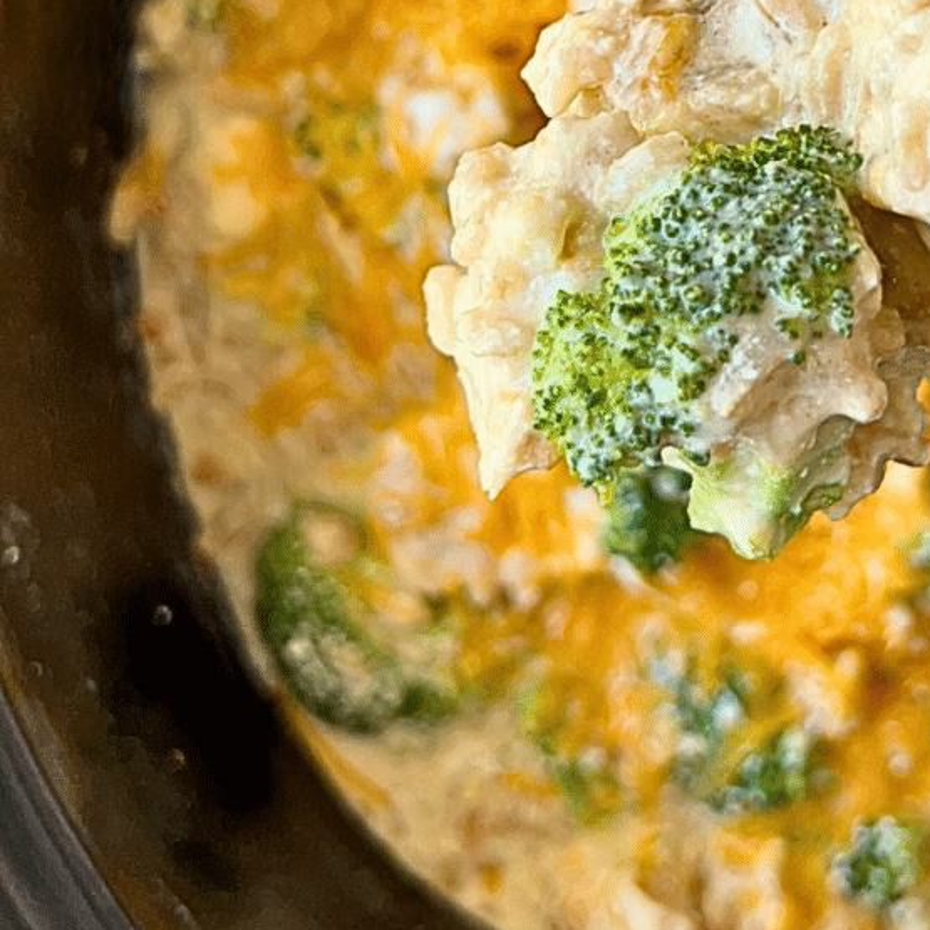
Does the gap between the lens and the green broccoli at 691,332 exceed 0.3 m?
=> No.
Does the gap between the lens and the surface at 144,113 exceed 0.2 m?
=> Yes.
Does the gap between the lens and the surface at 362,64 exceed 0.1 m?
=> Yes.
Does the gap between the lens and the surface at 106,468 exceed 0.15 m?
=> Yes.
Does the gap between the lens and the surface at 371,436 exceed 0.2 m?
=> Yes.
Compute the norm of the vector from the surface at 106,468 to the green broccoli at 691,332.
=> 11.6 cm.
